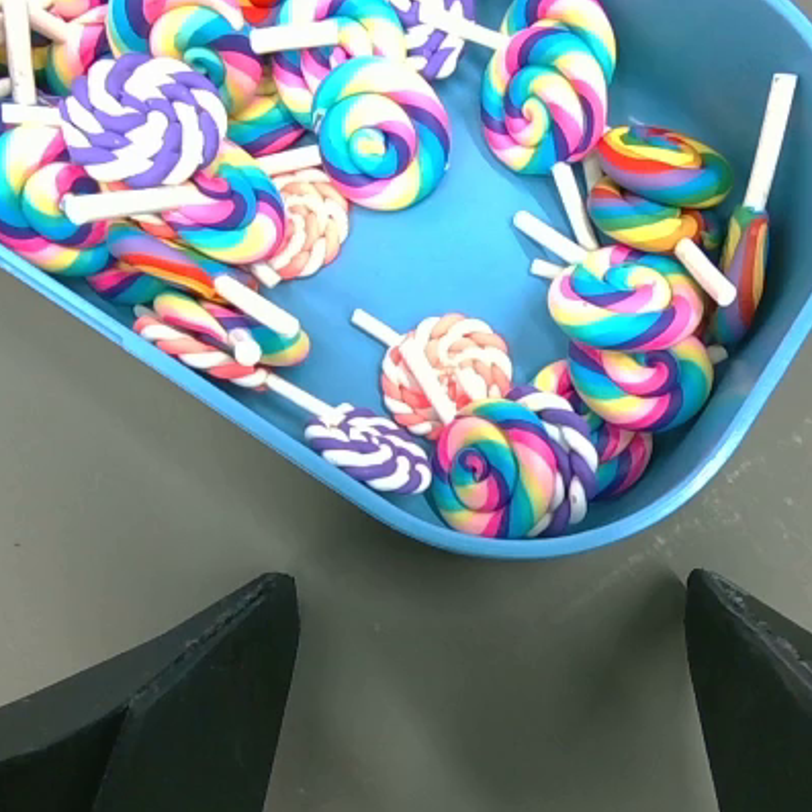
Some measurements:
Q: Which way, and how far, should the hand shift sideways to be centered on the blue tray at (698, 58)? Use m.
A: right: 0.045
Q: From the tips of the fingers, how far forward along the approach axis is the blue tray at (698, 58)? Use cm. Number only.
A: 10.3
